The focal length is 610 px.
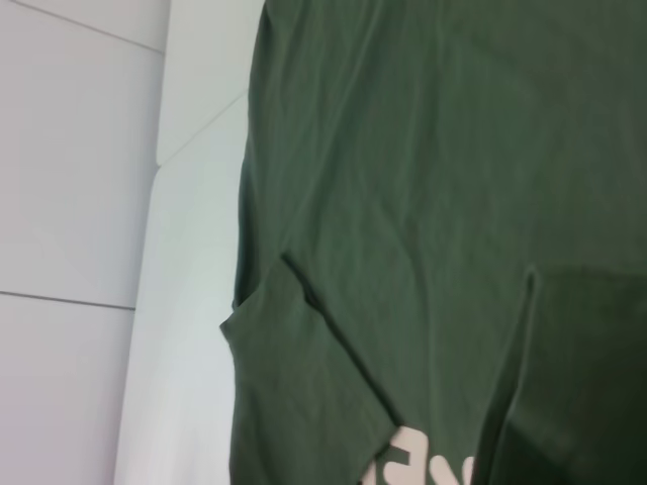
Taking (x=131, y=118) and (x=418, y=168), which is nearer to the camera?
(x=418, y=168)

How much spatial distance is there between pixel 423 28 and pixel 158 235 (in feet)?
1.724

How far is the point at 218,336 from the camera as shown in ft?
1.896

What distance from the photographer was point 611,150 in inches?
9.97

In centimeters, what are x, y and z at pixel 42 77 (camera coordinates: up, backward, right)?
(22.6, -83.3, -38.6)

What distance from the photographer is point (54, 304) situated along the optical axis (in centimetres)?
80.2

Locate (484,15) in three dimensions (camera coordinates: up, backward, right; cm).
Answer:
(12.4, -33.3, 8.4)

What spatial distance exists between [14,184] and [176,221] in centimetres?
23.0

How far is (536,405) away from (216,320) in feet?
1.290

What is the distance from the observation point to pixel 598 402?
0.231 m

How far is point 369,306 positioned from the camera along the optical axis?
37.4 cm

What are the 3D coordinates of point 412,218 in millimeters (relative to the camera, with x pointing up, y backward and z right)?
(15, -353, 48)

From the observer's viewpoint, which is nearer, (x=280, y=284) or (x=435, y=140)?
(x=435, y=140)

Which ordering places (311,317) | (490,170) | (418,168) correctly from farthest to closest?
(311,317) → (418,168) → (490,170)

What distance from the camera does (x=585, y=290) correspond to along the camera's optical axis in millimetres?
244

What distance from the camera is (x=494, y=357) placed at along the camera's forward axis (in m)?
0.286

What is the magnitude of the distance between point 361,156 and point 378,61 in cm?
6.5

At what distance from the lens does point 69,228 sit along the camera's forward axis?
32.45 inches

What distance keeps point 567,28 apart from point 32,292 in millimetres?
720

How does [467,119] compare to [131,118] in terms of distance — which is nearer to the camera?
[467,119]

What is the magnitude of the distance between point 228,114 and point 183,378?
11.04 inches

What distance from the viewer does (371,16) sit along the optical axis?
16.90 inches

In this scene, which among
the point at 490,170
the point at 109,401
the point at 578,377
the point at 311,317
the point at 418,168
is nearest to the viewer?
the point at 578,377
